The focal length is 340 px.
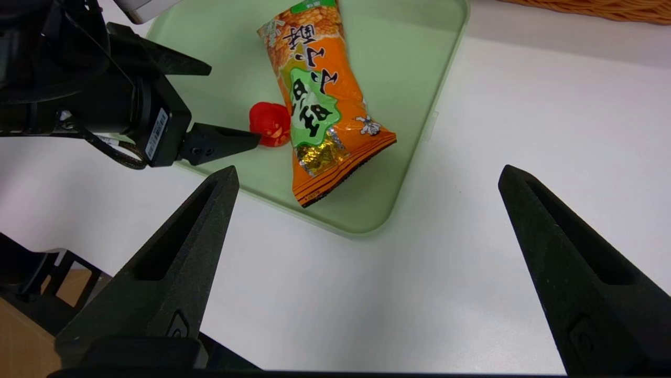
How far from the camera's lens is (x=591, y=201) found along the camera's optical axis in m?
0.271

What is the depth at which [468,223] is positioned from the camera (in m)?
0.293

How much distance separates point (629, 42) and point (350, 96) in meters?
0.246

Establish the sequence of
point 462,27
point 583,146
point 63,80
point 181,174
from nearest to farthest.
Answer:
point 63,80 → point 583,146 → point 462,27 → point 181,174

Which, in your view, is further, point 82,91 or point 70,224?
point 70,224

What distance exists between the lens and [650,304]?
2.52 inches

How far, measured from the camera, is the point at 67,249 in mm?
407

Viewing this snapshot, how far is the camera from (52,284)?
54.4 centimetres

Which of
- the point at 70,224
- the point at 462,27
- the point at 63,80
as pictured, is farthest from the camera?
the point at 70,224

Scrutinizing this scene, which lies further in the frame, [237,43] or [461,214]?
[237,43]

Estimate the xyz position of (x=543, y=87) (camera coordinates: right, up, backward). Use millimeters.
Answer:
(185, 93, -303)

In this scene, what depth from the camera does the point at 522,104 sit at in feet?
0.998

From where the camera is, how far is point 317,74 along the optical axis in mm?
301

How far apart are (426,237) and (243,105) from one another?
0.245 metres

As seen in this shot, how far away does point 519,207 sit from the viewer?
10.1 centimetres

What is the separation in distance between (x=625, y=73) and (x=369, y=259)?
0.891ft

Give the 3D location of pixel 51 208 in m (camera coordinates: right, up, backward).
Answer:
(-0.365, -0.022, -0.429)

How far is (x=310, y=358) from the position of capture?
0.301 meters

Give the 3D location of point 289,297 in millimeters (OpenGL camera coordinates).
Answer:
(-46, -100, -319)

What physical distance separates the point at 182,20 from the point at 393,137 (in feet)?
1.153

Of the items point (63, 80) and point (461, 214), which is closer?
point (63, 80)

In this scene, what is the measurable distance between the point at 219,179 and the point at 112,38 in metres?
0.178
